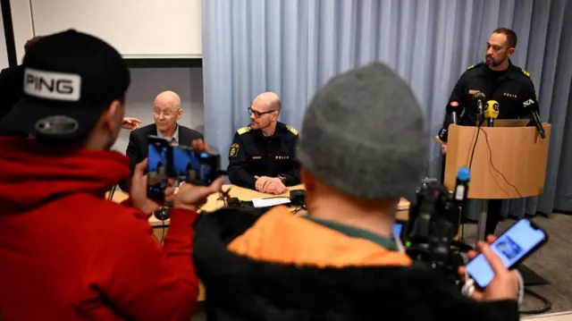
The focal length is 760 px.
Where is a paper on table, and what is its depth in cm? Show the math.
Location: (269, 202)
Edge pixels: (252, 203), (289, 200)
Apparent span = √((289 - 252)² + (203 - 200)²) = 37 px
Actual span ≈ 19.3 cm
Depth = focal length × actual span / apparent span = 760 × 19.3 / 37 = 396.4 cm
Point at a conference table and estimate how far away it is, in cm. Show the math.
Location: (220, 203)
Edge pixels: (107, 195), (405, 200)
Apparent span = √((405 - 107)² + (200 - 195)²) = 298 px
Actual span ≈ 155.9 cm
Depth = focal length × actual span / apparent span = 760 × 155.9 / 298 = 397.6 cm
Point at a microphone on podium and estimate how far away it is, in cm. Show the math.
Location: (535, 115)
Edge pixels: (528, 99), (544, 138)
Apparent span = √((544 - 528)² + (138 - 99)²) = 42 px
Actual span ≈ 24.3 cm
Depth = focal length × actual span / apparent span = 760 × 24.3 / 42 = 439.7 cm
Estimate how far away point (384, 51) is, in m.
5.326
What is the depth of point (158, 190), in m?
2.536
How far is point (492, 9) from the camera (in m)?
5.382
